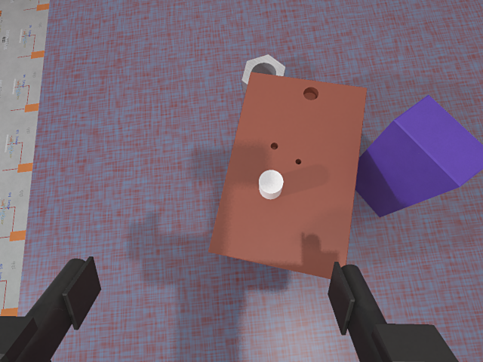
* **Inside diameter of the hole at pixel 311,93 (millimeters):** 11
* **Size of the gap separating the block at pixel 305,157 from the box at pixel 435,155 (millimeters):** 5
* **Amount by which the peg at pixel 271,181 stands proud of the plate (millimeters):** 18
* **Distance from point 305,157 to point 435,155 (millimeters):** 76
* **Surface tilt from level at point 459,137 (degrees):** 0
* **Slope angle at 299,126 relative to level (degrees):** 0
